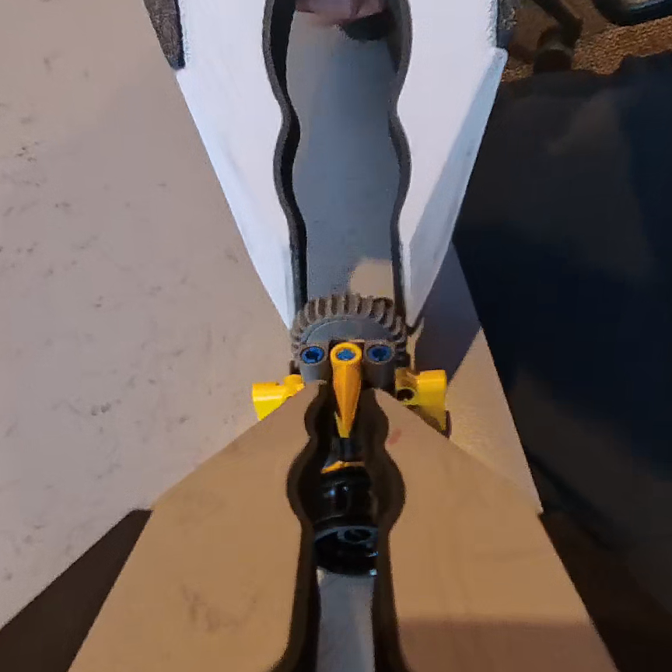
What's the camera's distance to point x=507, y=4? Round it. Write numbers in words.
fifteen centimetres
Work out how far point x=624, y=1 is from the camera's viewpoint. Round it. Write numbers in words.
thirty-two centimetres
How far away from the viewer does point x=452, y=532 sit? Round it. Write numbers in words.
nine centimetres
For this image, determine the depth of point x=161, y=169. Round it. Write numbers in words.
twenty-six centimetres
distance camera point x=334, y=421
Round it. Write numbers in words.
fourteen centimetres
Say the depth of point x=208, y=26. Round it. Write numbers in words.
fifteen centimetres
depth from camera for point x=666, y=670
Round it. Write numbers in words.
six centimetres
